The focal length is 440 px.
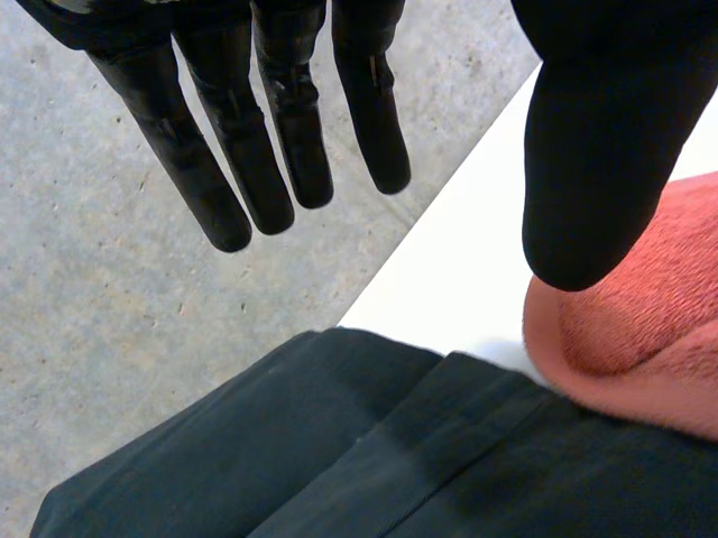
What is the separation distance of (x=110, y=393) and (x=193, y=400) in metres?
0.083

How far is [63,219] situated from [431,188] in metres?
0.410

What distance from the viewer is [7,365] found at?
42.6 centimetres

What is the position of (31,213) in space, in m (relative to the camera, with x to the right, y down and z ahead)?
(-0.319, -0.058, 0.424)

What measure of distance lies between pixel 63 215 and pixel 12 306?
10.0 centimetres

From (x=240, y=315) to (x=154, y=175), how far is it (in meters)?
0.175

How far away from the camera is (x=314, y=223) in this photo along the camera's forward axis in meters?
0.516

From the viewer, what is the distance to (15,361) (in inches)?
16.84

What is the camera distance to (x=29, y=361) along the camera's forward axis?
1.417ft

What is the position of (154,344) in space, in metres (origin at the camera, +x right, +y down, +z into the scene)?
(-0.220, 0.077, 0.468)

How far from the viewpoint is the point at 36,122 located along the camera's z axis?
1.380 feet

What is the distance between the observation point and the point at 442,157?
0.565m

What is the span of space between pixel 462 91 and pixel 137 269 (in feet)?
1.464

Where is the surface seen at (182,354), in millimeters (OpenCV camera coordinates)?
(-194, 90, 479)

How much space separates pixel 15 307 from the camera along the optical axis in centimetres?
42.5

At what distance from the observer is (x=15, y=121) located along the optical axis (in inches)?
16.35

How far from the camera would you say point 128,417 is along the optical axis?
0.465 m

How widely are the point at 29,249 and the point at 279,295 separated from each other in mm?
249
